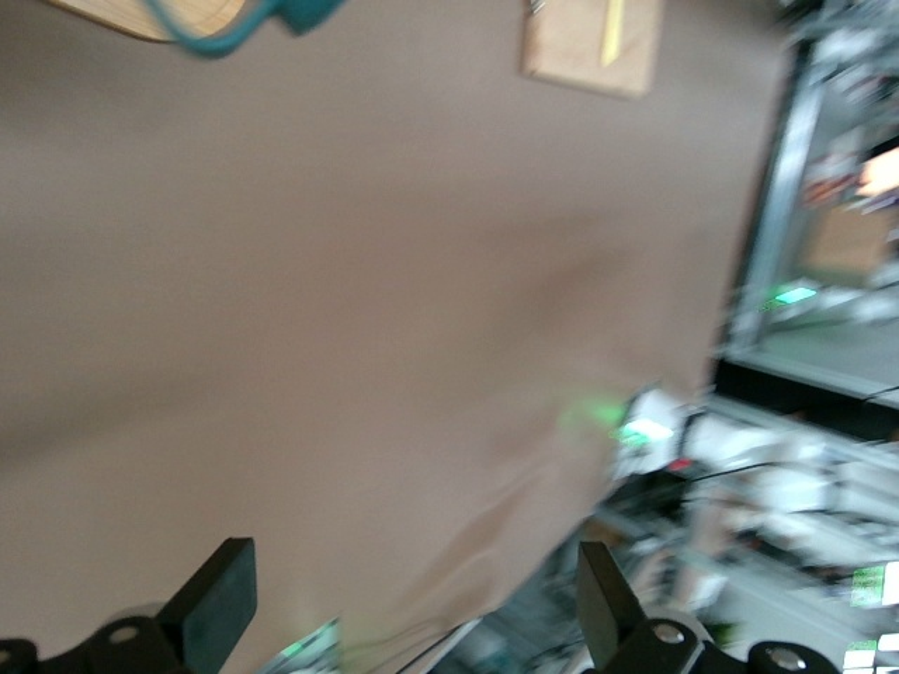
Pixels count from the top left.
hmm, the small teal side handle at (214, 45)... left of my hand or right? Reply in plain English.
For alignment with the small teal side handle at (214, 45), the direction of travel is left.
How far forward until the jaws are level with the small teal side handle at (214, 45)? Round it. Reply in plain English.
Depth-wise, along the approach, the small teal side handle at (214, 45) lies in front of the fingers by 20 centimetres.
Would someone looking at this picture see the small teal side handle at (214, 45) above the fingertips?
Yes.
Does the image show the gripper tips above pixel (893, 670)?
Yes.
